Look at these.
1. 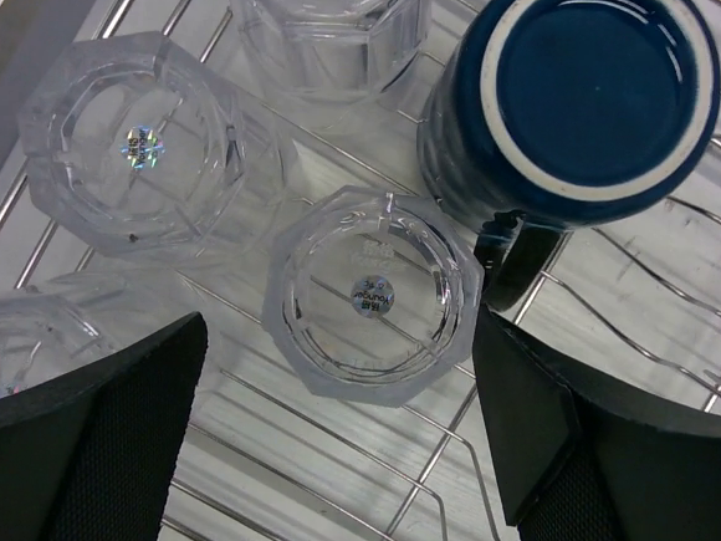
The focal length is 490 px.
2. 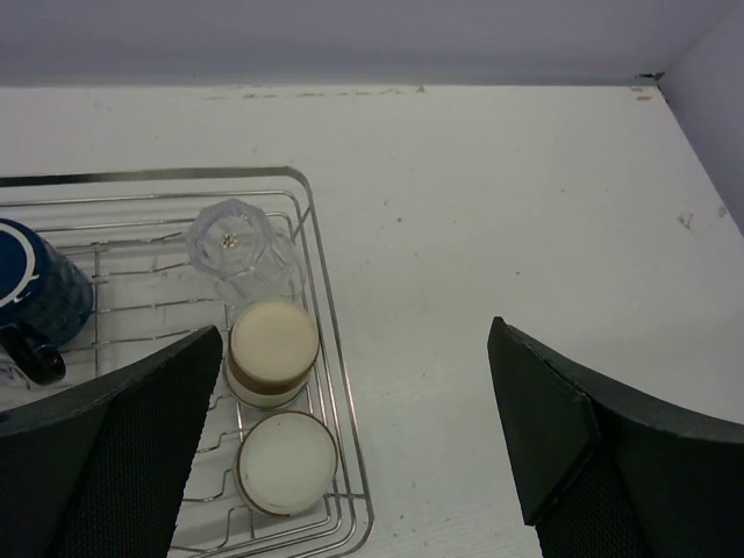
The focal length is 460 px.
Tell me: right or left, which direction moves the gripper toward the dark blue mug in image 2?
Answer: left
